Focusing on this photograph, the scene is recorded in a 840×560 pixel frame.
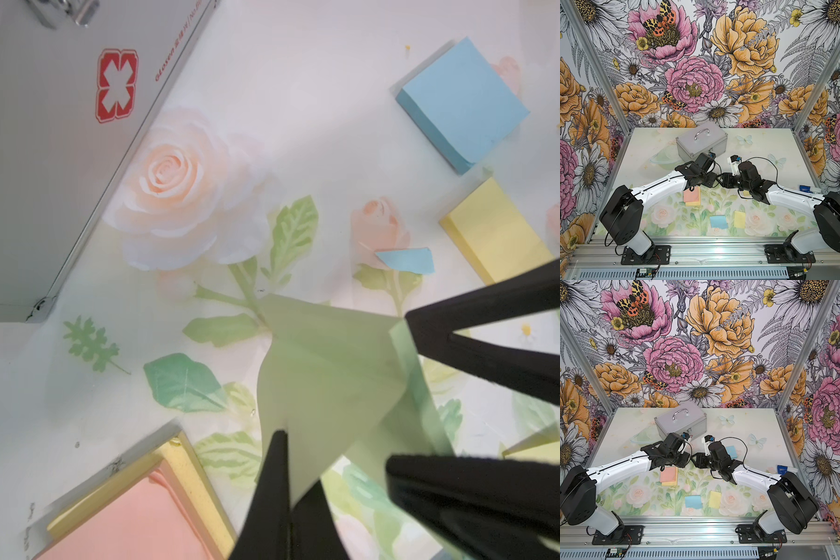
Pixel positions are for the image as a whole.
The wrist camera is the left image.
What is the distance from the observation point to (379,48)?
24.6cm

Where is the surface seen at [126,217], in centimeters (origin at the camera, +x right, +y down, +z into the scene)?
(-10.0, -3.9, 20.9)

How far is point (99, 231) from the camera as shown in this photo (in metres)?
0.207

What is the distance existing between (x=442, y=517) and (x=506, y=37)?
354 mm

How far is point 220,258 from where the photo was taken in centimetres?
21.2

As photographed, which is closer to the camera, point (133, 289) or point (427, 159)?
point (133, 289)

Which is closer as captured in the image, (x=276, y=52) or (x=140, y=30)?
(x=140, y=30)

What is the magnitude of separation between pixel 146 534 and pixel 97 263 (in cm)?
14.6

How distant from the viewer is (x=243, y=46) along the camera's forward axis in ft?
0.768

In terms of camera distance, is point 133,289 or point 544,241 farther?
point 544,241

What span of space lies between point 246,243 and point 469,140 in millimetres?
185

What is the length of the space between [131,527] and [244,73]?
0.904 ft

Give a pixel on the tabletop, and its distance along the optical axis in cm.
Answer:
(339, 97), 23.7 cm

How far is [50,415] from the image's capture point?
0.628ft

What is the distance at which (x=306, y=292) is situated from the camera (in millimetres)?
216

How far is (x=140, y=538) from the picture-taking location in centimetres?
16.9

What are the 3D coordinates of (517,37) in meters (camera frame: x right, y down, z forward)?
(0.210, -0.201, 0.263)

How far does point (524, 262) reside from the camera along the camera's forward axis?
22.6 centimetres
